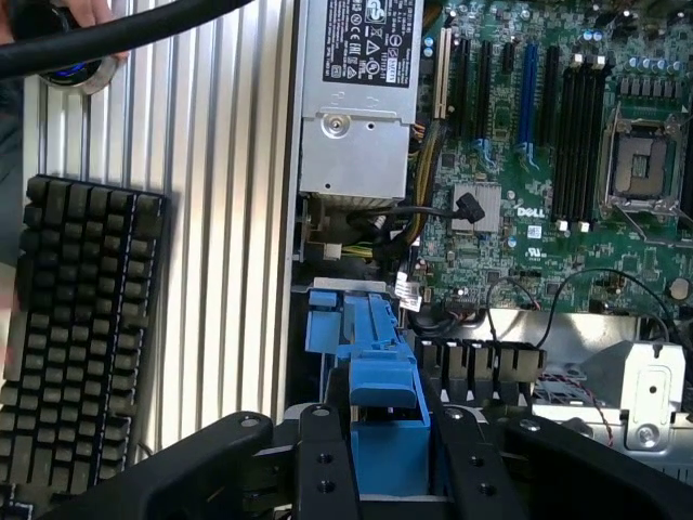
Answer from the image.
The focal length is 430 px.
Operator: I'm trying to tell which is farther from the camera, pixel (x=383, y=211) or the black keyboard at pixel (x=77, y=326).
Robot: black keyboard at pixel (x=77, y=326)
Operator: Need depth of pixel (x=222, y=468) from the camera. [centimetres] Leave out the unit.
Robot: 9.0
Operator: Which is the closer of the two, pixel (x=80, y=470) or pixel (x=508, y=397)?
Robot: pixel (x=508, y=397)
Operator: How much distance separates the camera from pixel (x=275, y=127) (centimetres)? Leave out the unit.
Robot: 41.5
Operator: In this picture, how far from the camera is pixel (x=505, y=299) (centimetres)? Leave out the unit.
Robot: 41.2
